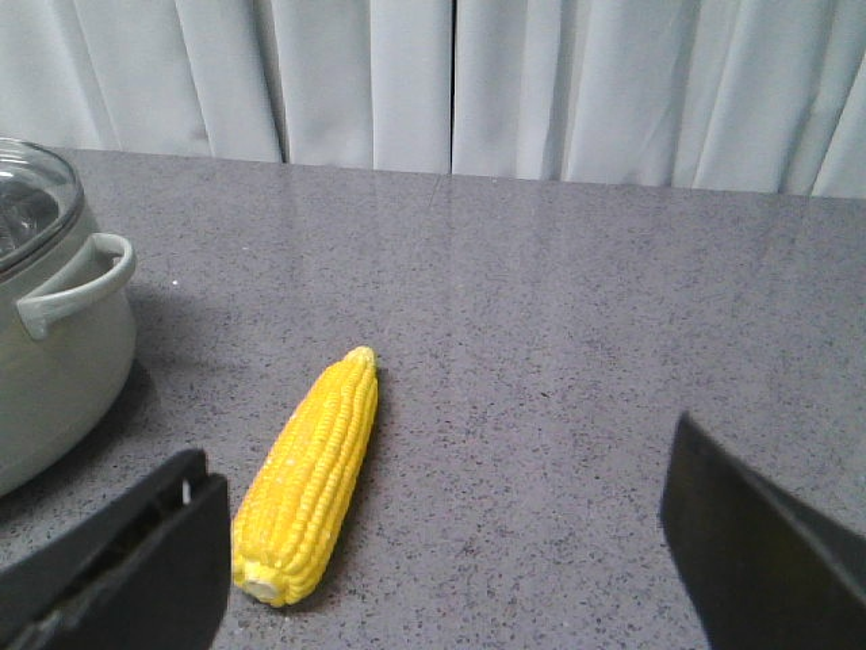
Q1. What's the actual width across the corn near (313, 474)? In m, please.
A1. Somewhere near 0.050 metres.

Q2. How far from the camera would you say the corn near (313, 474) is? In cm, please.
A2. Roughly 34.2 centimetres.

